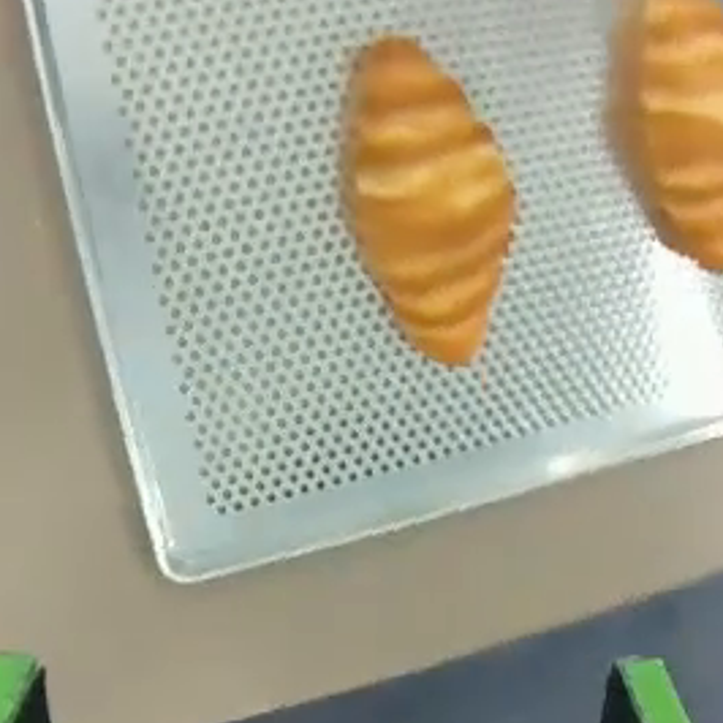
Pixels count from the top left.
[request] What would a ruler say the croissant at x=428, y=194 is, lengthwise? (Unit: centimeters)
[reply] 12.5 centimeters
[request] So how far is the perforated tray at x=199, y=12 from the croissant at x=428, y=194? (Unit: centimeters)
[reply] 12.4 centimeters
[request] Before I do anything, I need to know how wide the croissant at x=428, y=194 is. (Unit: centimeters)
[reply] 7.1 centimeters
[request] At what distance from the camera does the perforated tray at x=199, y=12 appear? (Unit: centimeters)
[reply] 39.2 centimeters
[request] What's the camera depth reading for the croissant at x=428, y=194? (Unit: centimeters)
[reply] 39.3 centimeters
